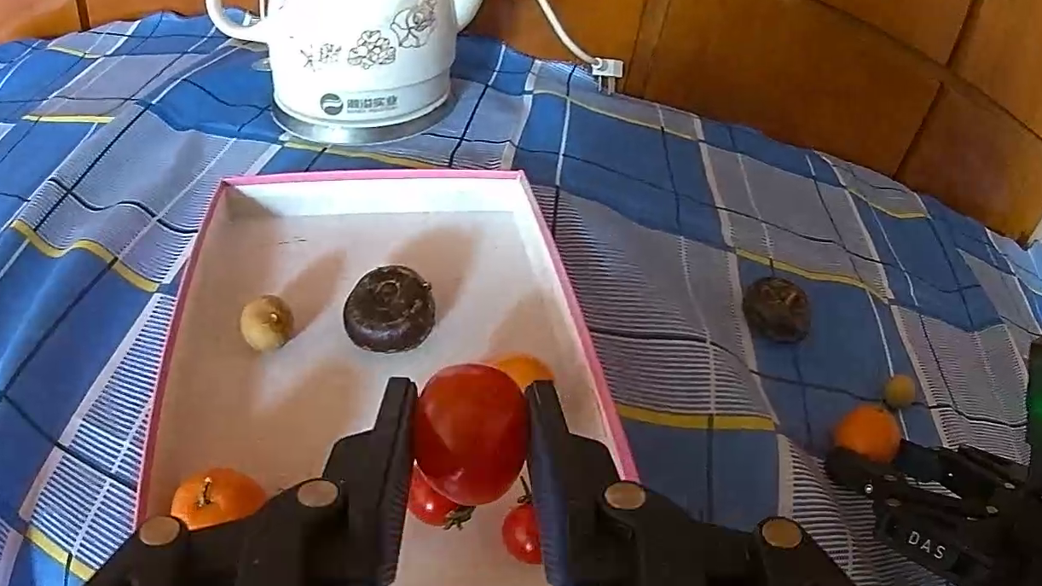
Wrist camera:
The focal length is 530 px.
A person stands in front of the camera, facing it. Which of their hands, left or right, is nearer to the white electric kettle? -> right
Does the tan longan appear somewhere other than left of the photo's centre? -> no
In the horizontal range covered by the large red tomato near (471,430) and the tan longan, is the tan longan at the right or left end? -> left
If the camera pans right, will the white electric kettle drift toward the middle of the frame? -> no
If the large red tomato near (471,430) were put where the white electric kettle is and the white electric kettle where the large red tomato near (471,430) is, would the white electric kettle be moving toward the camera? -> yes
